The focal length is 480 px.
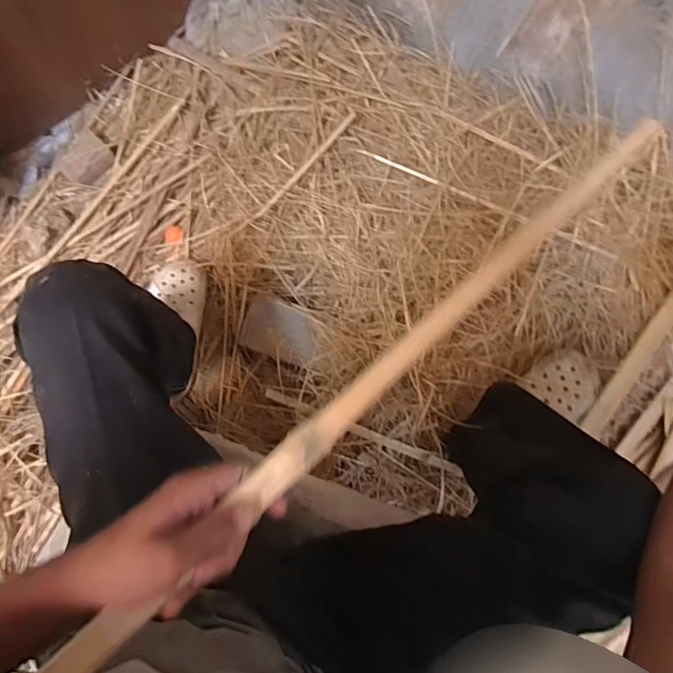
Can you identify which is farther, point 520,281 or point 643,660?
point 520,281

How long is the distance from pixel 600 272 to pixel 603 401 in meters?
0.214

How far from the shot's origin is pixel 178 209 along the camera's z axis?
3.149 feet

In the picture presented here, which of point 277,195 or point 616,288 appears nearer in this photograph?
point 616,288

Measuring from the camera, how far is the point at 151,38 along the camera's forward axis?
1.018 metres

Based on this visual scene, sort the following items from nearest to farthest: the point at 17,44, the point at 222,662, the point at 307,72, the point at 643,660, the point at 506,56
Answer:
1. the point at 643,660
2. the point at 222,662
3. the point at 17,44
4. the point at 506,56
5. the point at 307,72

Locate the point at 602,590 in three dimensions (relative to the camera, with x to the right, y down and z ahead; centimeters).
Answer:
(20.0, 19.2, 38.9)

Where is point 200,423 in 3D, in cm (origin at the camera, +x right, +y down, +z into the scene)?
(-24.3, 15.1, 84.9)

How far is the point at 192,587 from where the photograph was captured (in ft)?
1.030

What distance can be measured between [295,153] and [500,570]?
79.8 centimetres

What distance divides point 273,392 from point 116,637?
0.559m

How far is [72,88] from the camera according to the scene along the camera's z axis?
0.946 m

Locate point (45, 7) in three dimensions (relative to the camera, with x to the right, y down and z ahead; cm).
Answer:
(-50.5, -57.1, 79.0)

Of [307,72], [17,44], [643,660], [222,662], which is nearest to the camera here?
[643,660]

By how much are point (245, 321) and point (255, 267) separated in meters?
0.112

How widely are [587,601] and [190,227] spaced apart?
873 millimetres

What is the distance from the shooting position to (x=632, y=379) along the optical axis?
32.14 inches

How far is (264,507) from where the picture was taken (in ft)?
1.089

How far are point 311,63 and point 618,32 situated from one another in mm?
560

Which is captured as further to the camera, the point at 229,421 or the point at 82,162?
the point at 82,162

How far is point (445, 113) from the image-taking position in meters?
0.934

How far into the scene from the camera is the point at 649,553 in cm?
38.2

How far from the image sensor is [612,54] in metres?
0.770
